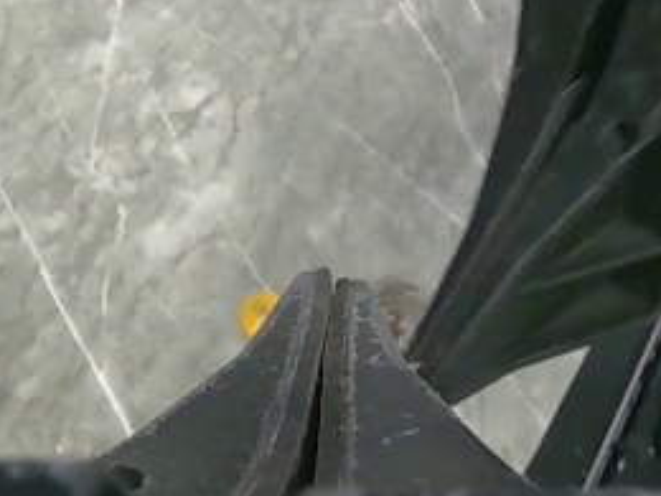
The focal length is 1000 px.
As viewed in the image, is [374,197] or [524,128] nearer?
[524,128]

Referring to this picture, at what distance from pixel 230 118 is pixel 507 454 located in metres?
0.183

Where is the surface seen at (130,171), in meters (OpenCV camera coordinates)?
(-0.078, -0.030, 0.395)

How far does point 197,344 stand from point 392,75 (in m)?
0.177

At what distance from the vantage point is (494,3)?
53.8cm

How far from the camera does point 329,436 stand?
89mm

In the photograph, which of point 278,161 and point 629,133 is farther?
point 278,161

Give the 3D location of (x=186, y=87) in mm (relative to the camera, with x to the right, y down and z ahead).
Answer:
(-61, -69, 424)

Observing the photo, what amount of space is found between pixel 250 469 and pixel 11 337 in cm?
28.7

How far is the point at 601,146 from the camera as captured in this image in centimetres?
22.9

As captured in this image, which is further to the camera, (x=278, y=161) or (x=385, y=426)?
(x=278, y=161)

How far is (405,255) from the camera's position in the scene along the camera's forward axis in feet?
1.434

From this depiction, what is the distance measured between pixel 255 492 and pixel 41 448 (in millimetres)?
282

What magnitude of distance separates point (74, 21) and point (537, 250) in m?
0.258

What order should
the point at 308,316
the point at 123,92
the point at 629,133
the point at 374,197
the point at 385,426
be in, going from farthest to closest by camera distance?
1. the point at 374,197
2. the point at 123,92
3. the point at 629,133
4. the point at 308,316
5. the point at 385,426

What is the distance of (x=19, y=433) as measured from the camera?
33.6 cm

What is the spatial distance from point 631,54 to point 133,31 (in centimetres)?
25.5

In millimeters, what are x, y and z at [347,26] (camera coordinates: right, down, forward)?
(8, -108, 480)

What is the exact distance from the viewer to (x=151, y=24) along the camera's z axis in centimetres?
43.0

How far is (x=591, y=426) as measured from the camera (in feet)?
1.456

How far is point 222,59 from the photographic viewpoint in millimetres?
438

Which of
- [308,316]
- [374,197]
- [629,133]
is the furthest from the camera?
[374,197]

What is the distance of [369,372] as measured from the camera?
0.341 feet
